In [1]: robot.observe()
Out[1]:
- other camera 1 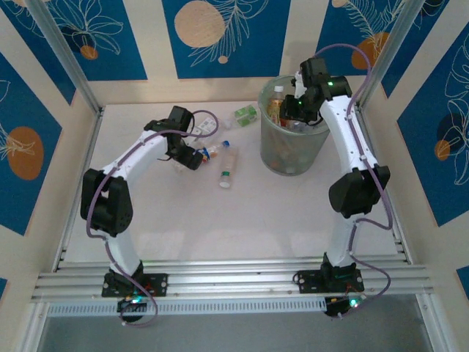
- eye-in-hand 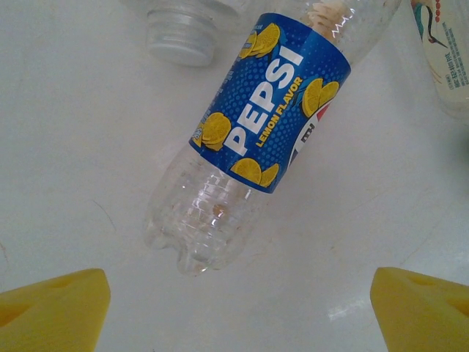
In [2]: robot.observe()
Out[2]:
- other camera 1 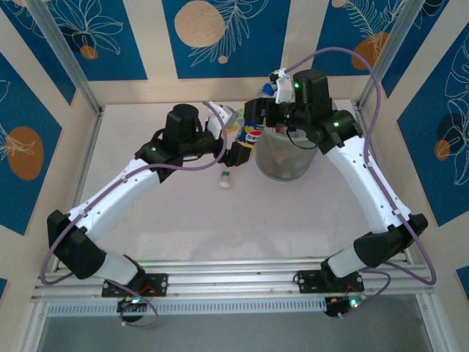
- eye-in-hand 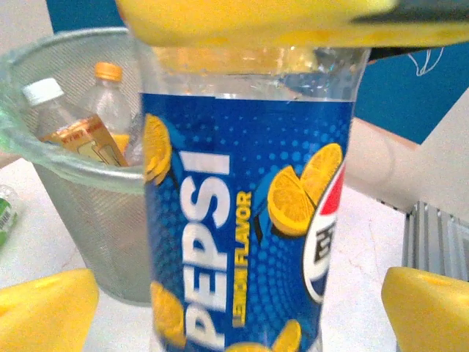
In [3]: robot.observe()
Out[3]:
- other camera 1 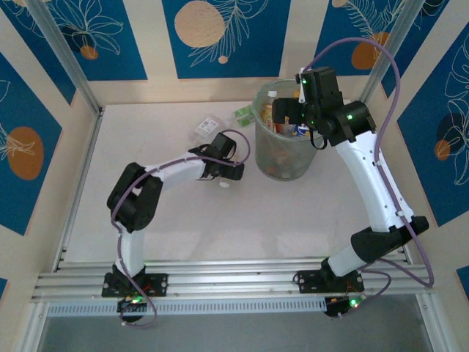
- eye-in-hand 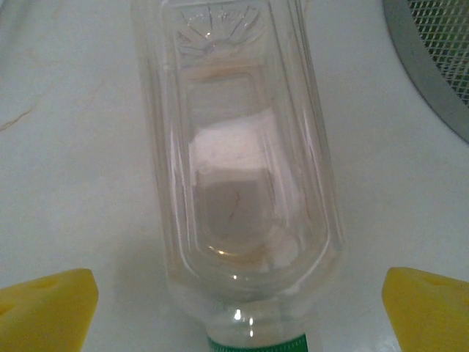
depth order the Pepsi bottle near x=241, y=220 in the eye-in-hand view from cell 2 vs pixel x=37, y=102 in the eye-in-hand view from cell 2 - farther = Pixel x=37, y=102 in the eye-in-hand view from cell 2
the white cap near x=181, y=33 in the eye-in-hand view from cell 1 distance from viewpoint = 15 centimetres
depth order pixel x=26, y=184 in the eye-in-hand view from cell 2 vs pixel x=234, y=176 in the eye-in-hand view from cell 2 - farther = Pixel x=26, y=184 in the eye-in-hand view from cell 2
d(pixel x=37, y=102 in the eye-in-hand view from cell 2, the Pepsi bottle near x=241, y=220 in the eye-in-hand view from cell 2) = 28 centimetres
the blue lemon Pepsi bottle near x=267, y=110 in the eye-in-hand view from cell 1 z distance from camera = 13 centimetres
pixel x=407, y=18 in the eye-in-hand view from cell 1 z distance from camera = 17 centimetres
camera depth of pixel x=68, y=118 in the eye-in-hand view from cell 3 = 14 centimetres
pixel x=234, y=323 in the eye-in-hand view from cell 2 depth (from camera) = 8 centimetres
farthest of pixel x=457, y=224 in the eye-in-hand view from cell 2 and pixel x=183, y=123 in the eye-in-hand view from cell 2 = Pixel x=457, y=224 in the eye-in-hand view from cell 2
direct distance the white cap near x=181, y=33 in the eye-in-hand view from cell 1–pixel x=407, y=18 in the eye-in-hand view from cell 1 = 13 centimetres
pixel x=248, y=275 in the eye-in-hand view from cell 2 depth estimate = 7 centimetres
